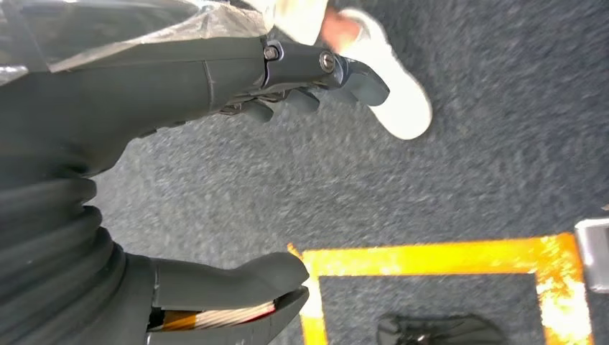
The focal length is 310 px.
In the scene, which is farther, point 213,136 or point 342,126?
point 213,136

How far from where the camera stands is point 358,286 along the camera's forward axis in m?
0.73

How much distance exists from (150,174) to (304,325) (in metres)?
0.76

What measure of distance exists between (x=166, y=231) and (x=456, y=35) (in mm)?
1039

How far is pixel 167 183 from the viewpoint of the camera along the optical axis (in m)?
1.08

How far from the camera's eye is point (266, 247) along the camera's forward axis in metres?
0.87

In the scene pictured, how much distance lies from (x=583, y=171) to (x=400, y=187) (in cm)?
31.1

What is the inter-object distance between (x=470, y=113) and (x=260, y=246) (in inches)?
24.46

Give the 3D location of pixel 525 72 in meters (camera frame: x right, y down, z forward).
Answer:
(0.398, -0.187, 0.558)

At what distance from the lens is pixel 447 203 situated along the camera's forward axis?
0.63 metres

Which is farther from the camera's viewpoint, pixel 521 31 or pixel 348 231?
pixel 348 231

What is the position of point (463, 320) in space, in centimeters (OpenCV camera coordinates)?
(30.9, 28.6, 60.7)

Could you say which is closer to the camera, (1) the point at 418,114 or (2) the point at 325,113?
(1) the point at 418,114

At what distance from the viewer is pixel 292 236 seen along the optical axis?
2.700 feet

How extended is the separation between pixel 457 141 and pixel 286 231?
469 millimetres

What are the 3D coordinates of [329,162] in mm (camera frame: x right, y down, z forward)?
(54, -31, 762)

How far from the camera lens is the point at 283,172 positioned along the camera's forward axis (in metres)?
0.83

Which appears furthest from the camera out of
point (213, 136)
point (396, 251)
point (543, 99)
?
point (213, 136)

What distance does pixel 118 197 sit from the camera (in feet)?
4.03

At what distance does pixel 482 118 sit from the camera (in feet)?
1.95

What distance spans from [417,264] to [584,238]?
28.7 cm

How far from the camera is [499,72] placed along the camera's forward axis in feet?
1.90

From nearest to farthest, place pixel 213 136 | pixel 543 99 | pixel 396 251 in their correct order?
pixel 543 99 < pixel 396 251 < pixel 213 136
